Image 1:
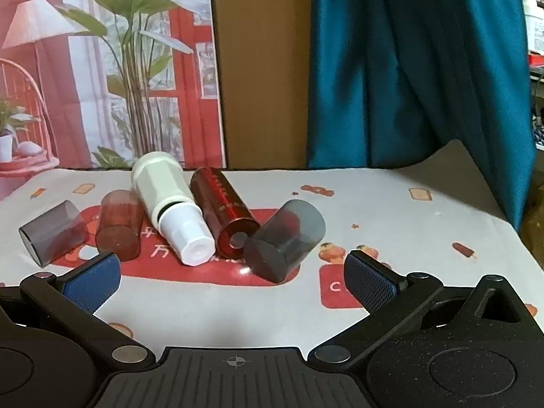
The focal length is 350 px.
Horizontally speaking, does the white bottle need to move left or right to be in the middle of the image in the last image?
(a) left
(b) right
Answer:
(b) right
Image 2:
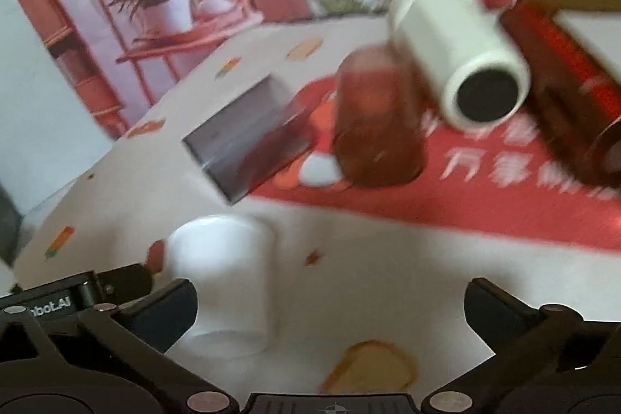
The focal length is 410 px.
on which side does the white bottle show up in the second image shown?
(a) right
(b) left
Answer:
(a) right
